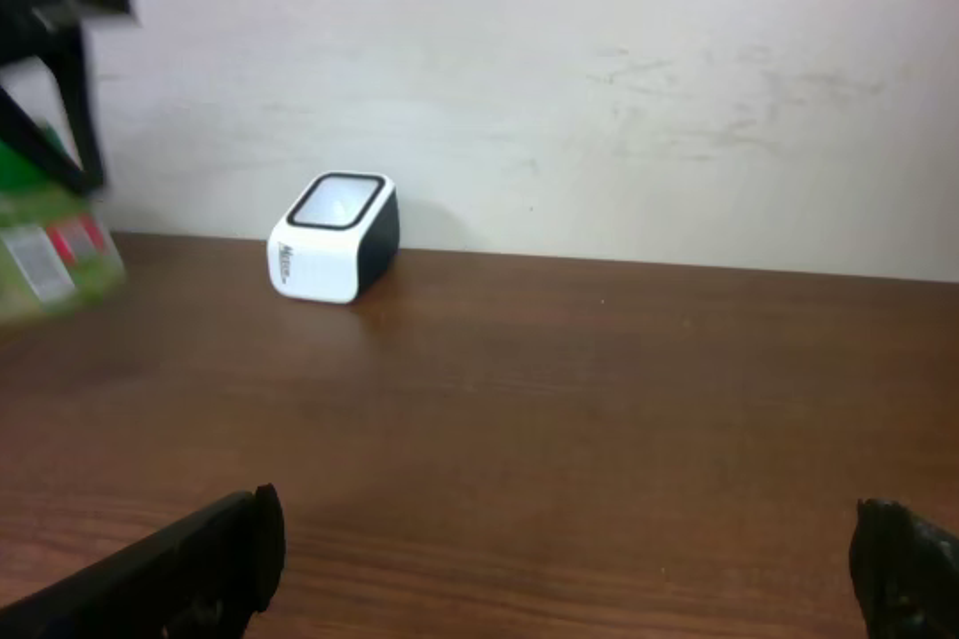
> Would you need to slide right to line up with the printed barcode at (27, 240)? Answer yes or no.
no
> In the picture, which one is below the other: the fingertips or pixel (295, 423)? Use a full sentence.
In the picture, the fingertips are below pixel (295, 423).
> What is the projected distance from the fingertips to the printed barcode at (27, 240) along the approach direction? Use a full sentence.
The approach-axis offset between the TCP and the printed barcode at (27, 240) is 7 in.
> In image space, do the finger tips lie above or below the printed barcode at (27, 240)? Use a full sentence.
In the photo, the finger tips are below the printed barcode at (27, 240).
